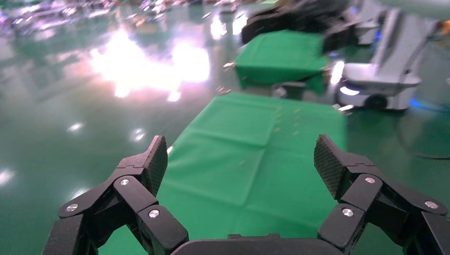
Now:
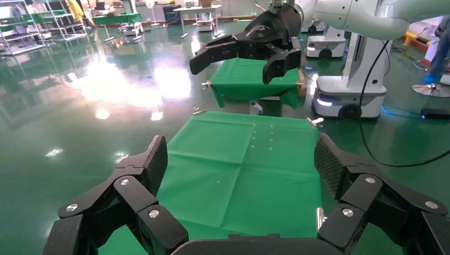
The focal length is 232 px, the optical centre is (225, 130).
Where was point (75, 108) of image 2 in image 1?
[96, 84]
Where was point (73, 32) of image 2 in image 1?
[96, 8]
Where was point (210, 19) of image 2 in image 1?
[231, 0]
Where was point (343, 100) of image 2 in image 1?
[369, 89]
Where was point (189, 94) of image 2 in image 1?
[209, 76]
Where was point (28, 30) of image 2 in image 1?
[54, 4]
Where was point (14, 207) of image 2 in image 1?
[43, 174]
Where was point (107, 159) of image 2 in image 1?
[127, 136]
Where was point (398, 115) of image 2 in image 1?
[429, 108]
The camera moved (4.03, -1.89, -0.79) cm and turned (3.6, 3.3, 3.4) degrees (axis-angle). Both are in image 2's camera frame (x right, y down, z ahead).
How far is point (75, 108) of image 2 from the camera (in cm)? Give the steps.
Same point in image 1: (96, 84)
Lens distortion: small
Corrected for the turn = (96, 84) rotated by (-3.6, -3.3, -3.4) degrees = (77, 106)
Parallax in x = 77 - 75 = 2 px, too small to triangulate
Depth ~ 207.1 cm
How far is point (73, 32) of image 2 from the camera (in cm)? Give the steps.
Same point in image 1: (96, 8)
Lens distortion: small
Corrected for the turn = (96, 8) rotated by (-3.6, -3.3, -3.4) degrees = (75, 30)
Parallax in x = 75 - 73 = 2 px, too small to triangulate
Depth ~ 499.7 cm
